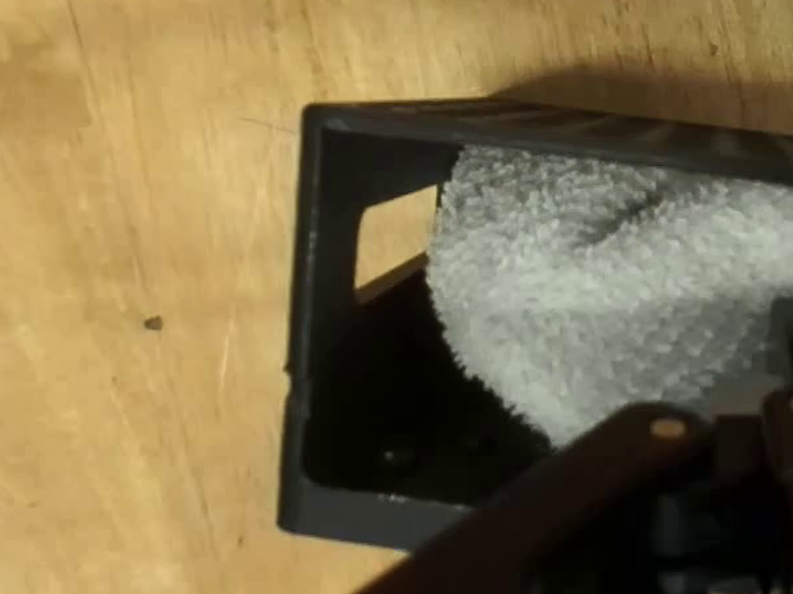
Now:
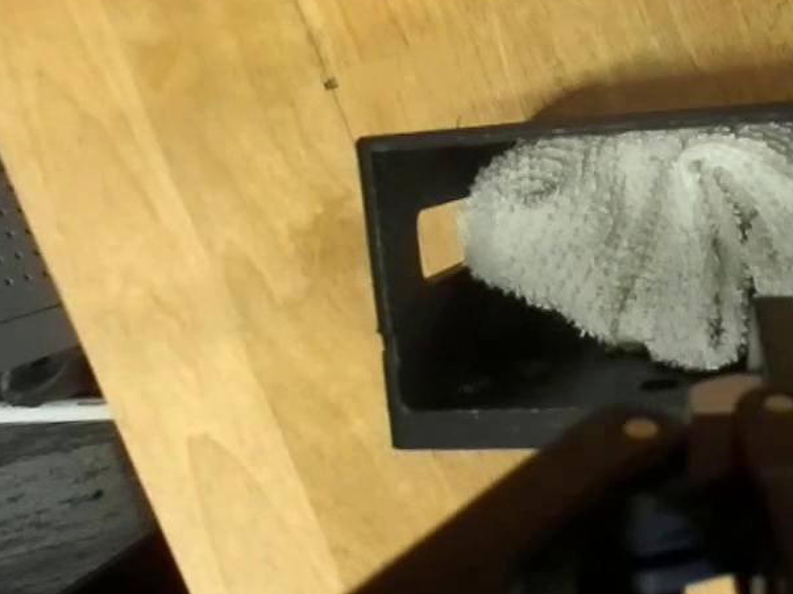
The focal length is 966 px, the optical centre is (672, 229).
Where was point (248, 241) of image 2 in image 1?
out of view
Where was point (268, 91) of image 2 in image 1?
out of view
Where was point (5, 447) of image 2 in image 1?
out of view
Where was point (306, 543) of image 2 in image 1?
out of view
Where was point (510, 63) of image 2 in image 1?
out of view
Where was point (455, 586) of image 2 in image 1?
on the gripper
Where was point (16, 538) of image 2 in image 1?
out of view
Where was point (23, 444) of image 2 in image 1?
out of view
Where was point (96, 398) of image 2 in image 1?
out of view
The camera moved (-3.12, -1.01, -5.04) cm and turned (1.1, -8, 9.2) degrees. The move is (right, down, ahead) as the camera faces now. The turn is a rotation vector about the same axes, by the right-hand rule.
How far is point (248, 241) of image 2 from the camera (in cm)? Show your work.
Match in image 1: out of view, so can't triangulate
Depth ≈ 38.8 cm
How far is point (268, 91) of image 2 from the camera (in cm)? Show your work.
Match in image 1: out of view, so can't triangulate
Depth ≈ 37.7 cm
